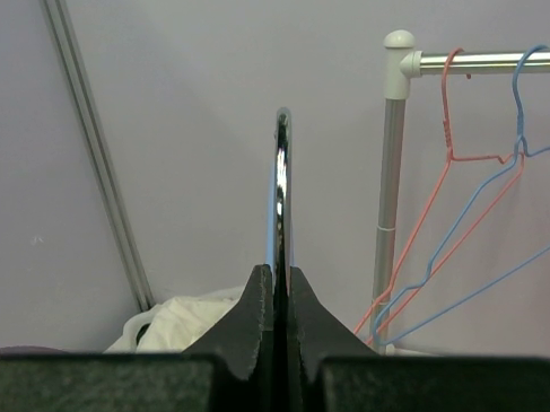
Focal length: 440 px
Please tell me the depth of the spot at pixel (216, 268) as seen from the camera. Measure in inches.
36.9 in.
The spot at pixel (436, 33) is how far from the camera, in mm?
587 mm.
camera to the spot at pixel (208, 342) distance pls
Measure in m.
0.084 m.
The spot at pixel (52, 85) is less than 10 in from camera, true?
No.
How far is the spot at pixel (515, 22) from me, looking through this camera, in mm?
545 mm.
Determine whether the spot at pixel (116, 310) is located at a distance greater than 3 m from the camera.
No.
